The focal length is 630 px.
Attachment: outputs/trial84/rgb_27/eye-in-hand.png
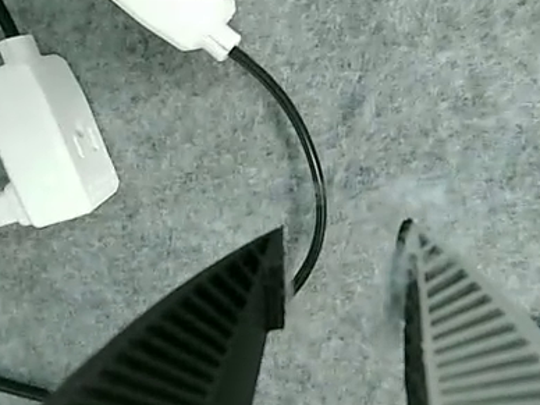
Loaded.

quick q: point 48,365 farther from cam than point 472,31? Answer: yep
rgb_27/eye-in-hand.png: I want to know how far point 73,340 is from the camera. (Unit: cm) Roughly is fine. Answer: approx. 24 cm
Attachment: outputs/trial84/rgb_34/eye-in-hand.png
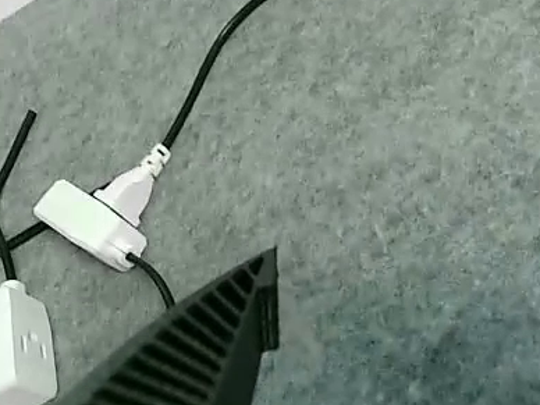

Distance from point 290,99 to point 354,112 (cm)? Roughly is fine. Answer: approx. 4 cm
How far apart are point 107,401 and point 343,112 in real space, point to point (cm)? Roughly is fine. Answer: approx. 21 cm
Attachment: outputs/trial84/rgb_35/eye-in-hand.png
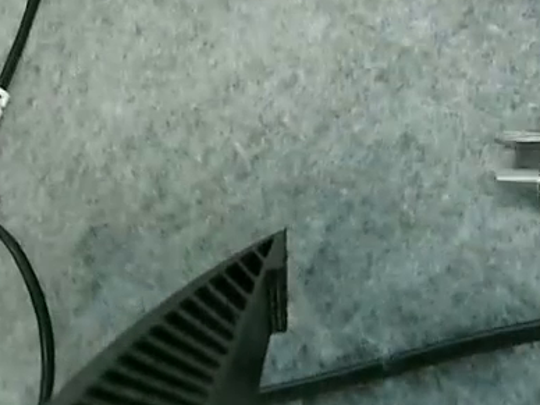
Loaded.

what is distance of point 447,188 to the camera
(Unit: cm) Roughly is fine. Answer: approx. 18 cm
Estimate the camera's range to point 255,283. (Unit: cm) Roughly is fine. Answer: approx. 12 cm
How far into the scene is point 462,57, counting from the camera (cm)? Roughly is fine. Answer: approx. 19 cm
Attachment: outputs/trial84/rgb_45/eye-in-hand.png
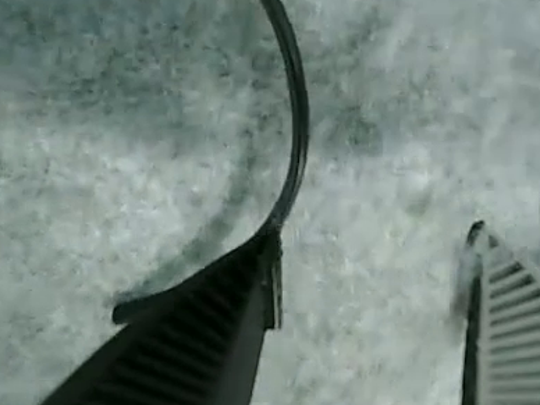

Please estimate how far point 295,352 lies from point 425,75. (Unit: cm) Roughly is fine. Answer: approx. 8 cm
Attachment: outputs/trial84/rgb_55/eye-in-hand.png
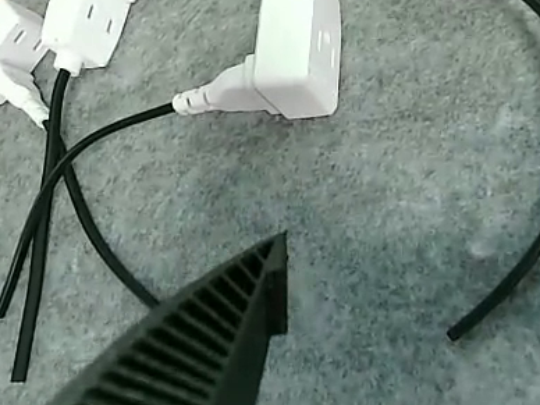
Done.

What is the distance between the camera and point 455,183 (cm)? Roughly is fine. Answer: approx. 18 cm
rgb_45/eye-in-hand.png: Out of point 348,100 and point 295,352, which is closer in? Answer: point 348,100
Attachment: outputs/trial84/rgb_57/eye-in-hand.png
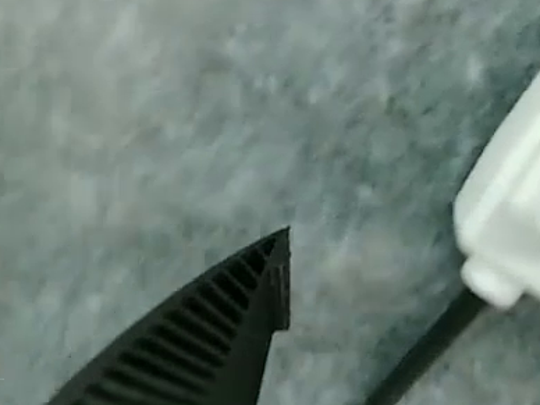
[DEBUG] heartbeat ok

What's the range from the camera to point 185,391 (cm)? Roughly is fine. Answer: approx. 9 cm
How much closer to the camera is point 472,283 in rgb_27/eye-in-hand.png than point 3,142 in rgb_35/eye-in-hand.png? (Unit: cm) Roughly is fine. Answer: 16 cm
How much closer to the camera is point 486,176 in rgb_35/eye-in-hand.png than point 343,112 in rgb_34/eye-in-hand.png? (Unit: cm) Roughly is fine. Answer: 10 cm
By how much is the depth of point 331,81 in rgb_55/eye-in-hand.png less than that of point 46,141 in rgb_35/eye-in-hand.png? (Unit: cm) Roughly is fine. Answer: 5 cm
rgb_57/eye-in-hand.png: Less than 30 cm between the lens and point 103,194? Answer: yep
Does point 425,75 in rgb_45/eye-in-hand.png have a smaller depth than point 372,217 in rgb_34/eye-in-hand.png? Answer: yep
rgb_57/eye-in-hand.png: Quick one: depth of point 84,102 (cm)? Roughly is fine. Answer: approx. 13 cm
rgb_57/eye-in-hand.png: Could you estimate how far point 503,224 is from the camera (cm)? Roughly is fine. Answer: approx. 11 cm
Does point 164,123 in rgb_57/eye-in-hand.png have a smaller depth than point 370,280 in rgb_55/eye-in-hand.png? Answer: yep
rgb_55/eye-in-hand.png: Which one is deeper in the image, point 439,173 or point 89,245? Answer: point 89,245
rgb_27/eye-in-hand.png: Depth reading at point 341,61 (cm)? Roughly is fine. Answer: approx. 19 cm
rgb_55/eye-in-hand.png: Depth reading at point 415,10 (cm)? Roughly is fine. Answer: approx. 21 cm
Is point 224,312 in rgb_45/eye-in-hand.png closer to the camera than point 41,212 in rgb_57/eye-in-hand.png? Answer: yep
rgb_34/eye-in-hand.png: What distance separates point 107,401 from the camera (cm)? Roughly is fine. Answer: approx. 9 cm
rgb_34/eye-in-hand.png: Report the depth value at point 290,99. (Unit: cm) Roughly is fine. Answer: approx. 30 cm
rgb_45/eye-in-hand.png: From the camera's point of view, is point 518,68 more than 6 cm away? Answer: yep
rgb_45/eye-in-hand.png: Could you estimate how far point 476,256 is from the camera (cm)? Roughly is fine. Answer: approx. 11 cm
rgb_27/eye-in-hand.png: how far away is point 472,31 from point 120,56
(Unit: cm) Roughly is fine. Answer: approx. 11 cm
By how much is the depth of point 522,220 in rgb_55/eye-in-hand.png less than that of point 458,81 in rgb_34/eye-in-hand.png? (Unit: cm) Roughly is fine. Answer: 9 cm
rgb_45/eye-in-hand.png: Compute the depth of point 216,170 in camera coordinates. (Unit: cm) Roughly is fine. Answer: approx. 14 cm
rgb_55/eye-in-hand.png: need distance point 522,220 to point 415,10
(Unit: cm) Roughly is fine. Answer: approx. 8 cm
